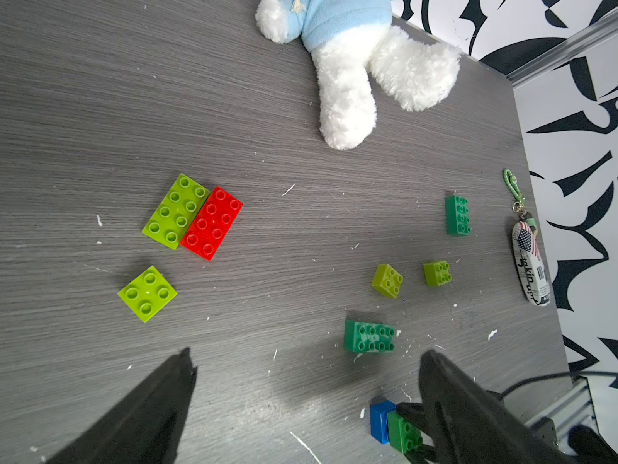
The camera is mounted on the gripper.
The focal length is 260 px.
Query: Depth to the red brick located at 211,223, please.
Result: approximately 0.249m
Query: Measure longest side of the red brick located at 211,223.
Result: approximately 0.063m
Query: Which is closer to where the photo was taken from, the keychain located at 528,257 or the long lime brick located at 176,211?
Result: the long lime brick
Query: Does the width of the red brick located at 211,223 exceed 0.02m? True or false?
Result: true
